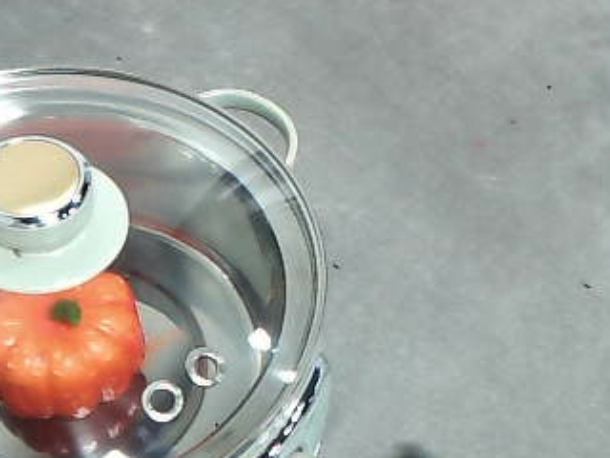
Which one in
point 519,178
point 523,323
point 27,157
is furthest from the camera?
point 519,178

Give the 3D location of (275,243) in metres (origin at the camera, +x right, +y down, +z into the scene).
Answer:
(-0.014, 0.007, 0.413)

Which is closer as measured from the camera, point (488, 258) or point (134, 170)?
point (134, 170)

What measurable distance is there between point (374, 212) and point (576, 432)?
0.626 ft

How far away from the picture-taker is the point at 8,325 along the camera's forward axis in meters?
0.386

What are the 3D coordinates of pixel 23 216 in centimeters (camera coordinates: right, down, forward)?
(-10.6, -0.5, 32.4)

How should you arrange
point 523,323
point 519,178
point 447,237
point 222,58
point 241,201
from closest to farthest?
1. point 241,201
2. point 523,323
3. point 447,237
4. point 519,178
5. point 222,58

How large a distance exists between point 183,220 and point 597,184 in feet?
1.028

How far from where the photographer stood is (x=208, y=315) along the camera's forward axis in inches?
19.10

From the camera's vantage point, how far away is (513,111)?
2.166 ft

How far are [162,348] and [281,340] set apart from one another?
0.475ft

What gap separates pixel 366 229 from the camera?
22.71 inches

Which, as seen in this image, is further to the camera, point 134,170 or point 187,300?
point 187,300

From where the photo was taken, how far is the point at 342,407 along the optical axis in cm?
49.5

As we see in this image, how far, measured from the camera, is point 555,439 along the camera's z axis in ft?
1.626

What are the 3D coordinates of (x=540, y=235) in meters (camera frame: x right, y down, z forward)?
(0.158, 0.005, 0.588)

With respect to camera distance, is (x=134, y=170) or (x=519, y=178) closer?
(x=134, y=170)

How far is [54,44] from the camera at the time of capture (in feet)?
2.151

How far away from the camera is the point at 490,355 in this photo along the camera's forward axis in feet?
1.728

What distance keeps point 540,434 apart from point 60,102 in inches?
12.68

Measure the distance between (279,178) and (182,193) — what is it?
0.059 m

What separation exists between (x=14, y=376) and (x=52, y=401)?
0.86 inches

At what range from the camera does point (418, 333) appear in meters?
0.532
